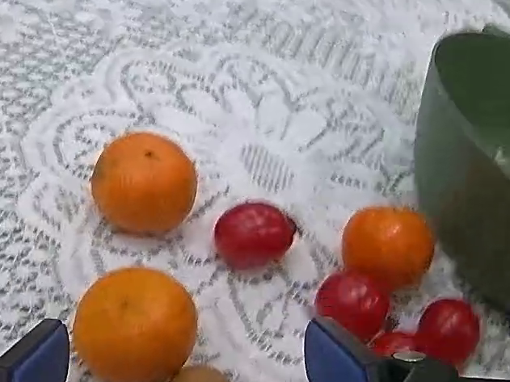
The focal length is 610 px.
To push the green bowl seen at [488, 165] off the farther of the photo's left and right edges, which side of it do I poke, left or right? right
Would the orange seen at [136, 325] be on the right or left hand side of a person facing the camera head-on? right
